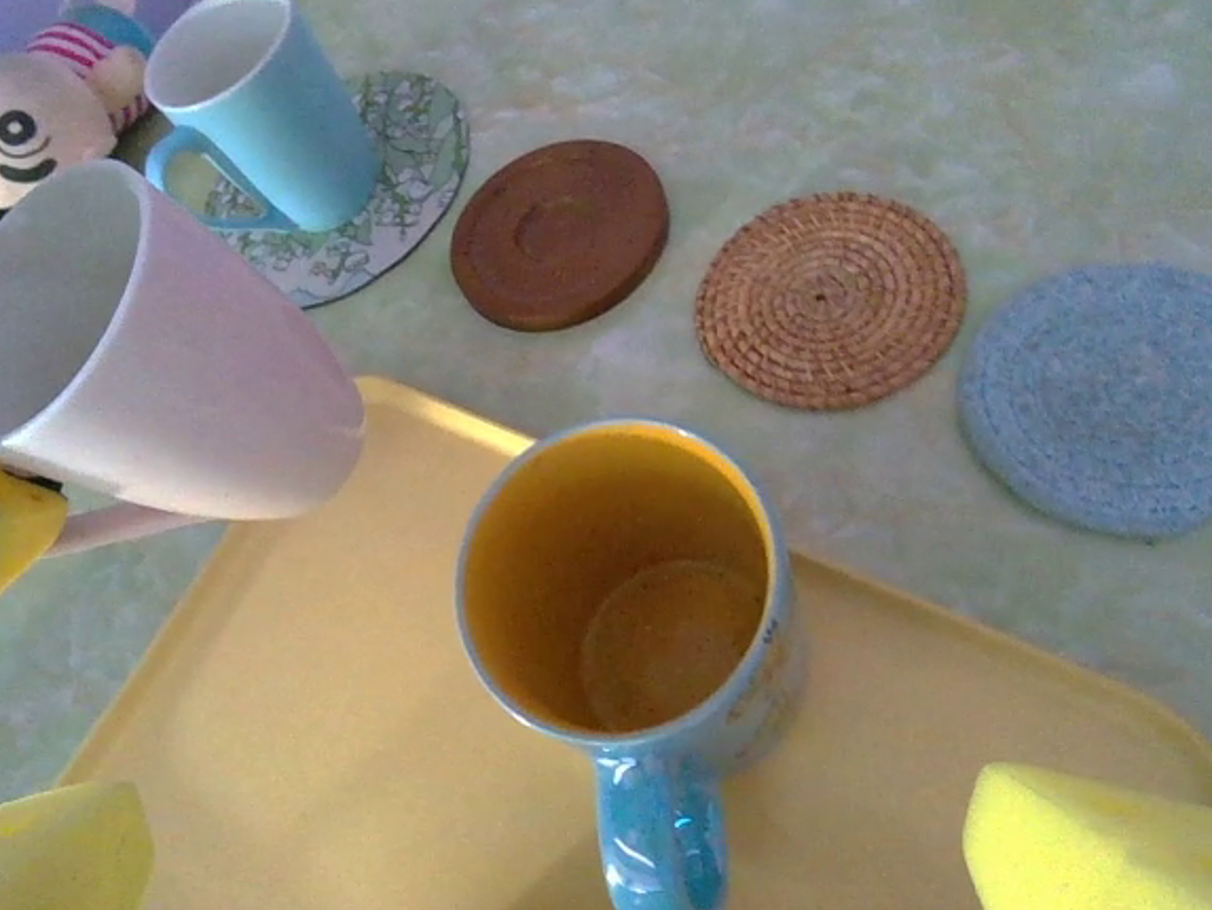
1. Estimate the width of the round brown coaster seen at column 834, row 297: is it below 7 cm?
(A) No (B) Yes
(A) No
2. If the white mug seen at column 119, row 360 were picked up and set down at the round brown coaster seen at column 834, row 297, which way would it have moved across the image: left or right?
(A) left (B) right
(B) right
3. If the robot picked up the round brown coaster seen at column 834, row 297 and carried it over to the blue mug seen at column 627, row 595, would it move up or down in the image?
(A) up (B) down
(B) down
